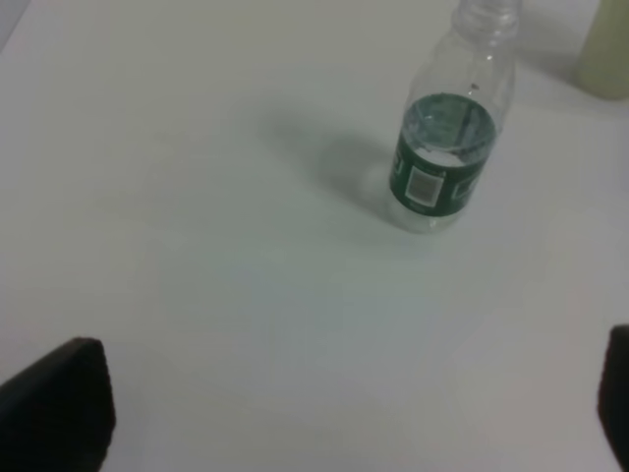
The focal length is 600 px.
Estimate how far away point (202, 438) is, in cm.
31.8
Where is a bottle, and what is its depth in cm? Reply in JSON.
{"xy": [459, 100], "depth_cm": 33.0}
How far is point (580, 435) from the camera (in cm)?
32.8
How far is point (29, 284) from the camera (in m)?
0.373
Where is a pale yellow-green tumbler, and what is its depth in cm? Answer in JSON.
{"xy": [603, 63], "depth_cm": 47.7}
